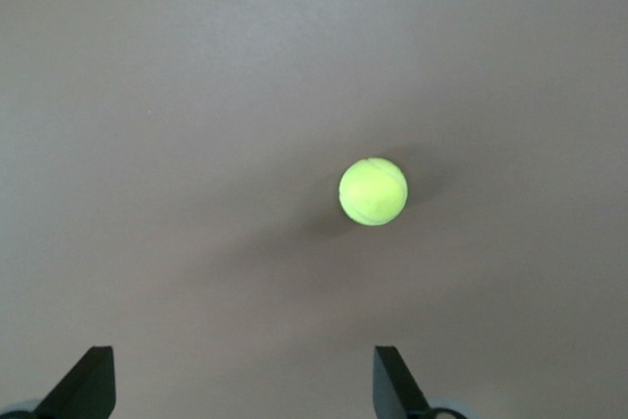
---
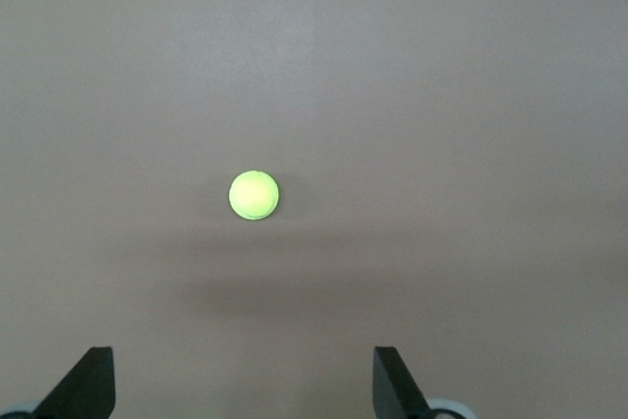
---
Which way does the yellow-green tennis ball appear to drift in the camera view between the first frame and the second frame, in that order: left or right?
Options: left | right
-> left
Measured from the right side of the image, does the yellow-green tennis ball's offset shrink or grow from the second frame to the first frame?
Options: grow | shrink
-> shrink
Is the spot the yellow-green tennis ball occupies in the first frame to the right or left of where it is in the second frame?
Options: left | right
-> right
